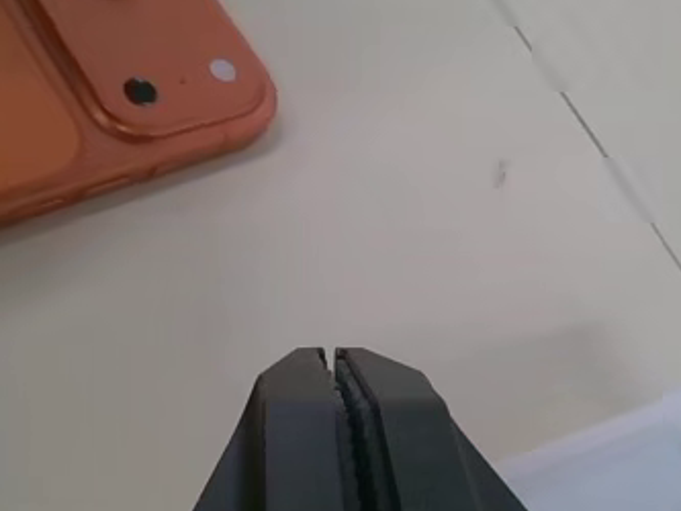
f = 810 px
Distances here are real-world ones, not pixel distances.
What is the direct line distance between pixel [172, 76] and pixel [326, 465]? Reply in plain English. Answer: Best guess: 5.0 in.
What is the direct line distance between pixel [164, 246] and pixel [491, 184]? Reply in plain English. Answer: Best guess: 3.5 in.
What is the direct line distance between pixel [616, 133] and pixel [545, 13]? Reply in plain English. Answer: Best guess: 1.8 in.
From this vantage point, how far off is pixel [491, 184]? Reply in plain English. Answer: 8.1 in from the camera.
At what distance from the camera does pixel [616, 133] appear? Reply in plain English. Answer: The depth is 9.5 in.
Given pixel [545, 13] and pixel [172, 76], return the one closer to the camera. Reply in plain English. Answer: Pixel [172, 76], I think.
